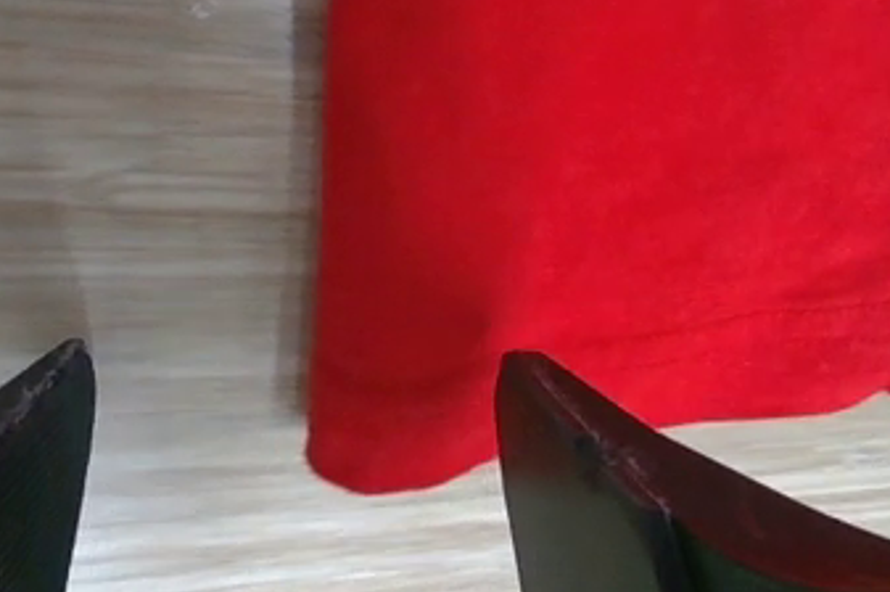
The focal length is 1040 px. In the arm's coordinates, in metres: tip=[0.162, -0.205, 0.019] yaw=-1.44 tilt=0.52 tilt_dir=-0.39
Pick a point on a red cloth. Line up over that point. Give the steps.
Red cloth: pixel (748, 33)
Spot straight below the gripper: (282, 342)
Gap right in the image ≈ 0.070 m
Gap up in the image ≈ 0.044 m
Image right, in the arm's axes = (cos(yaw), sin(yaw)) = (cos(-1.44), sin(-1.44)) = (0.130, -0.991)
Image up, in the arm's axes = (-sin(yaw), cos(yaw)) = (0.991, 0.130)
Move = gap right · image right + gap up · image up = 0.070 · (0.130, -0.991) + 0.044 · (0.991, 0.130) = (0.053, -0.064) m
New position = tip + move = (0.162, -0.205) + (0.053, -0.064) = (0.215, -0.269) m
Length of the move = √(0.053² + (-0.064)²) = 0.083 m
Lined up already (within 0.02 m)? 0.083 ≥ 0.02, so no
